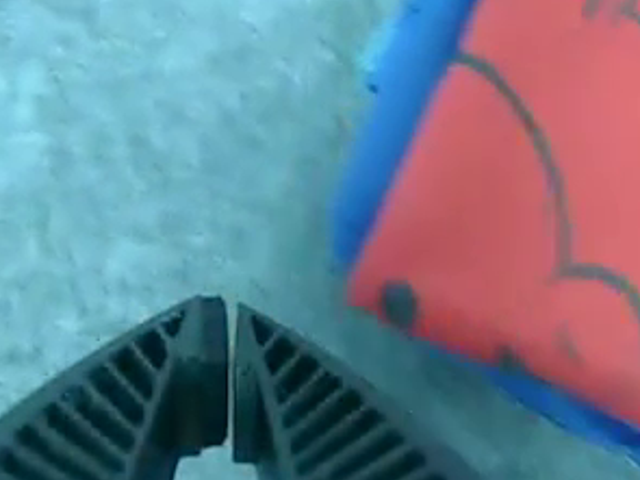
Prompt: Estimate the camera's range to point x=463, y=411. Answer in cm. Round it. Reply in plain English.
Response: I'd say 23 cm.

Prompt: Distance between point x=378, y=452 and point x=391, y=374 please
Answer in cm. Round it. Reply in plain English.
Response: Around 13 cm.

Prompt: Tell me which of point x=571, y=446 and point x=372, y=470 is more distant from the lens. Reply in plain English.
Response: Point x=571, y=446 is deeper.

